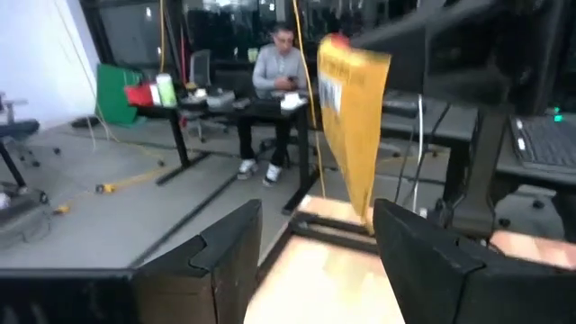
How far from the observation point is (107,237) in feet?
6.647

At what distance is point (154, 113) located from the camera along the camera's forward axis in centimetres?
403.5

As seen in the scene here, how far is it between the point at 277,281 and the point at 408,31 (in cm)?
56.5

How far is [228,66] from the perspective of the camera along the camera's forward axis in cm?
367.3

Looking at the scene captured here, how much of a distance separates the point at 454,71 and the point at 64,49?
188.96 inches

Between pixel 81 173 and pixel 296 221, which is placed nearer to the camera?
pixel 296 221

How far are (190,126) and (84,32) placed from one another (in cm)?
193.1

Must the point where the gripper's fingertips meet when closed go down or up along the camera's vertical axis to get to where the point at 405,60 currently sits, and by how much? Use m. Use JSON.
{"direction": "up", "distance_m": 0.064}

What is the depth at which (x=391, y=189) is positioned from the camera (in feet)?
7.367

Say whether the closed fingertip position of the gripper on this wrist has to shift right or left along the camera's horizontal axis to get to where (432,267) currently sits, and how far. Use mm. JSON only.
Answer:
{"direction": "right", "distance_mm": 23}

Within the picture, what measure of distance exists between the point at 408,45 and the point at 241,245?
4.14 inches

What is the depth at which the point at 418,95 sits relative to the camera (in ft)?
0.421

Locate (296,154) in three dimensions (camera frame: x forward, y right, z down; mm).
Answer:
(2862, 57, -102)

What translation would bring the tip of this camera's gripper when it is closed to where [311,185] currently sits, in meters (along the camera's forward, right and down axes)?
(2.316, 0.165, 0.155)

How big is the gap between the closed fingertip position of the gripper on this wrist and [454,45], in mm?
93

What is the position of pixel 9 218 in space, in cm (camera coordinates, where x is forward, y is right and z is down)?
(223.9, -217.9, 41.4)

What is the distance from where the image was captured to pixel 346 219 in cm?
74.5

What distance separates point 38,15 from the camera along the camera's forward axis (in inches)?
133.00

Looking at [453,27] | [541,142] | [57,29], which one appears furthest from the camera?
[57,29]

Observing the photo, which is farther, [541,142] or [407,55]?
[541,142]

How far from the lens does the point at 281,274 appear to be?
2.012ft

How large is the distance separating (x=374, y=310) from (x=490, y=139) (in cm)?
35.3

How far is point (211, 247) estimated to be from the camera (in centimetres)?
6.9

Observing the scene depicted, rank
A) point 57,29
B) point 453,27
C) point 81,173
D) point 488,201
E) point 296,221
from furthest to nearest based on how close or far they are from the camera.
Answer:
1. point 57,29
2. point 81,173
3. point 296,221
4. point 488,201
5. point 453,27

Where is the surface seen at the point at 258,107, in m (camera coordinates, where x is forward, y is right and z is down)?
(1.911, -0.209, -0.375)

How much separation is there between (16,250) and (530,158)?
9.299ft

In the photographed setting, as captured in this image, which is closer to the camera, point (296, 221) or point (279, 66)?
point (296, 221)
